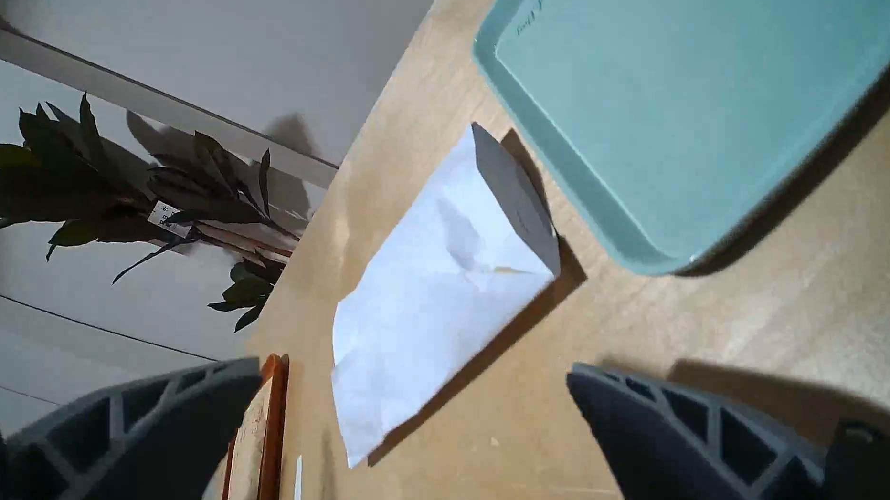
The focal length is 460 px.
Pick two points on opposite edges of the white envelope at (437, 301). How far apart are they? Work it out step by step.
Actual span ≈ 17.2 cm
Edge pixels: (341, 432), (529, 178)
Span in the image = sqrt((529 - 341)^2 + (432 - 178)^2) = 316 px
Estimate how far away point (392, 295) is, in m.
0.233
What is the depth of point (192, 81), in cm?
152.3
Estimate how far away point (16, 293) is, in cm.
188.8
